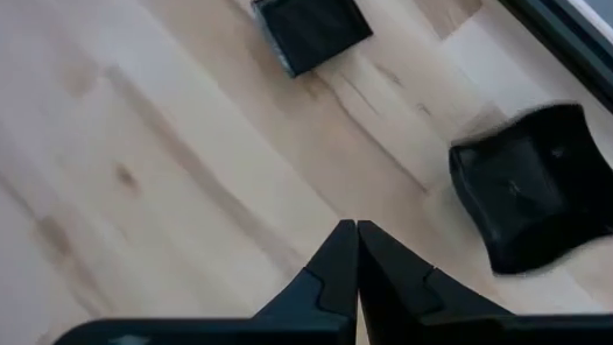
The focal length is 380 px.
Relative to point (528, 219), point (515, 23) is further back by 0.034 metres.
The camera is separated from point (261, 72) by 0.271 metres.
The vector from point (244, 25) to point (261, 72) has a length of 0.038 metres.
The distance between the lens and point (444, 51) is 0.257 metres.
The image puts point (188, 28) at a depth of 0.279 metres.
